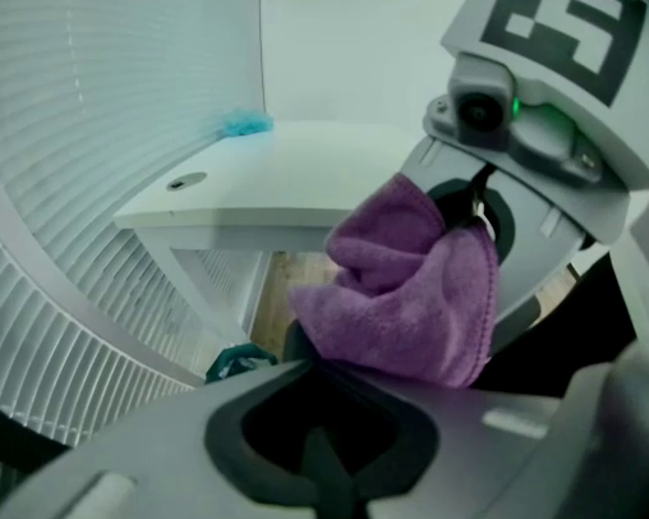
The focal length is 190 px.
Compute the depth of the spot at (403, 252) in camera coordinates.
It's roughly 109mm from the lens.
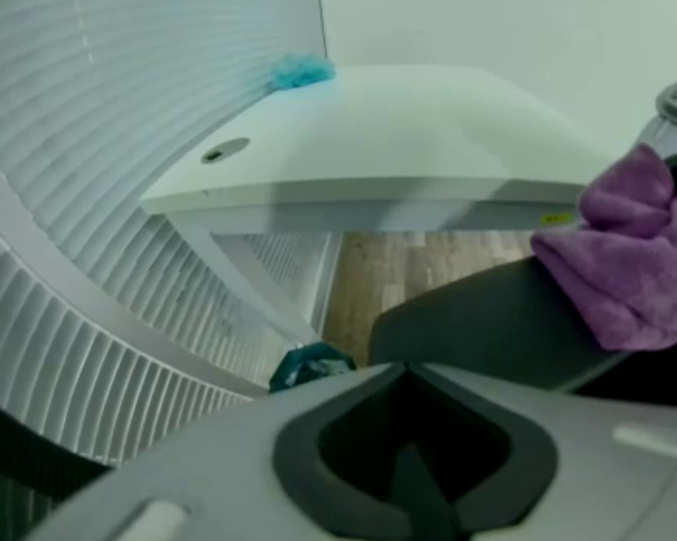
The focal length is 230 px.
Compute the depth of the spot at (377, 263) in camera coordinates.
It's roughly 1043mm from the lens.
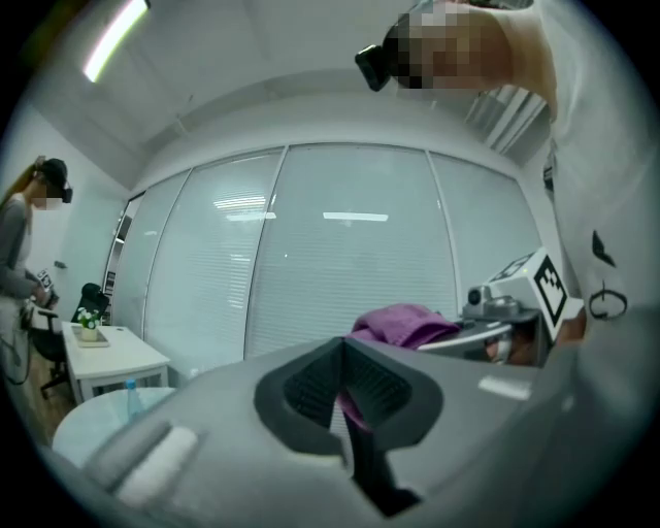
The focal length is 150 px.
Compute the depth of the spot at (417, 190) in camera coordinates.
It's roughly 896mm from the lens.
